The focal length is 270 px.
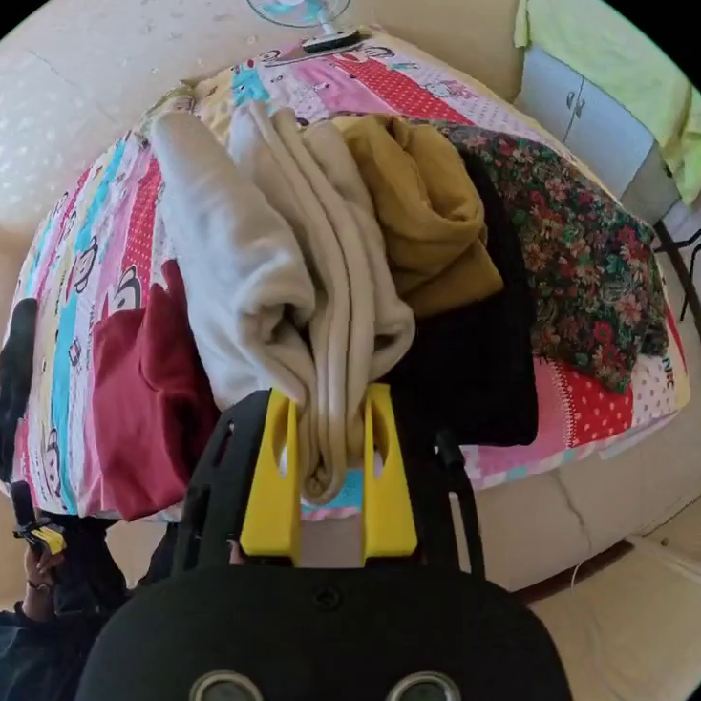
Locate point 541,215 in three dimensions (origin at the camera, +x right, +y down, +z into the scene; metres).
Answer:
(0.219, -0.162, 0.251)

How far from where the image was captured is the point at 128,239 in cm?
43.1

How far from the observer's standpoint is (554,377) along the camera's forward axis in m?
0.221

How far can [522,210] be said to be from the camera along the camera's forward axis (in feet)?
0.842

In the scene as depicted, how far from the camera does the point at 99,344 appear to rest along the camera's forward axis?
276 millimetres

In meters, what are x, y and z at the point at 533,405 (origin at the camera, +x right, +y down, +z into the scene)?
(0.158, 0.041, 0.199)

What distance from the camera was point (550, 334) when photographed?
0.225m

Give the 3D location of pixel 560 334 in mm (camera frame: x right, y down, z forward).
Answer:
(205, -23, 222)

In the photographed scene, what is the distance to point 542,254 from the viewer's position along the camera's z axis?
242 mm

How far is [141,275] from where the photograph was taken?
37.7cm

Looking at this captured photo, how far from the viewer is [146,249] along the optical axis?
0.395m

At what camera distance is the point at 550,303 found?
0.752 ft

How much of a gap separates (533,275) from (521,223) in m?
0.066
